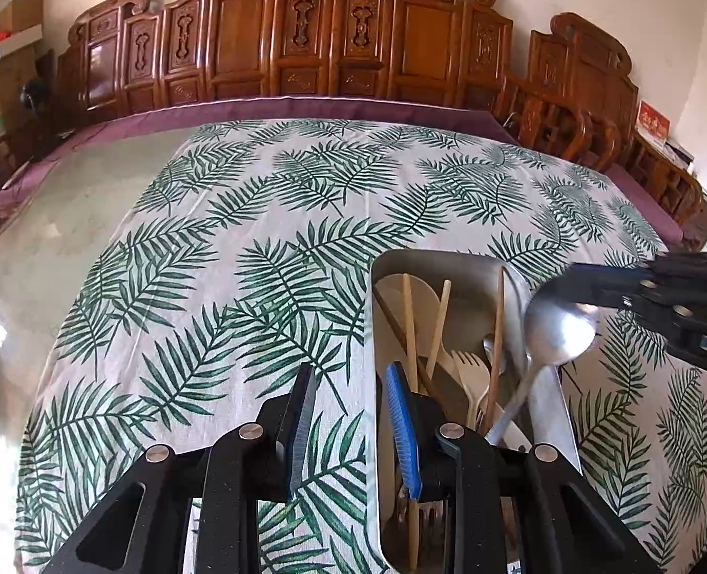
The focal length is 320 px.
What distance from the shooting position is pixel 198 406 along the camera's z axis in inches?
7.40

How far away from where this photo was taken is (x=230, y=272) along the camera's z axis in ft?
0.88

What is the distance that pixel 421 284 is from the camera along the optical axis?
0.759 feet

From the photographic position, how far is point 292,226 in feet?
1.04

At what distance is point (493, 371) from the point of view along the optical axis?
7.43 inches

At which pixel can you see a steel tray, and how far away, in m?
(388, 268), 0.228 m

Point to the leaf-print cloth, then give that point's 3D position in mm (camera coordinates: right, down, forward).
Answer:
[249, 262], at (-95, -22, 278)

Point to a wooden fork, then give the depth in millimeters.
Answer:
(471, 370), 192 millimeters

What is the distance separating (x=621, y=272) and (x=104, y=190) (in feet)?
1.96

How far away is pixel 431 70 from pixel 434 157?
0.81 metres

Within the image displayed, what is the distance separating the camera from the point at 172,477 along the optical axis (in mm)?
59

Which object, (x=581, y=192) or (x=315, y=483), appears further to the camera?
(x=581, y=192)

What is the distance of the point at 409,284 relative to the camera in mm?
229

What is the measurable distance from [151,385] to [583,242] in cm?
52.2

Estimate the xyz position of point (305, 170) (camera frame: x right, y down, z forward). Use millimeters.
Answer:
(-63, -154, 395)

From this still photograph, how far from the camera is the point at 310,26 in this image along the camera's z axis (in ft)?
2.80

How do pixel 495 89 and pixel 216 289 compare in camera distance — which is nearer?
pixel 216 289

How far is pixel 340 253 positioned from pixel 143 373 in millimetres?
203

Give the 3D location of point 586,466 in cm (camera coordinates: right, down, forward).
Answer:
(18.6, 14.1, 16.8)

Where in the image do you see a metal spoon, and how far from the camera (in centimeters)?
(558,329), 14.1 centimeters

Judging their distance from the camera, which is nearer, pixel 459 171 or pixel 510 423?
pixel 510 423
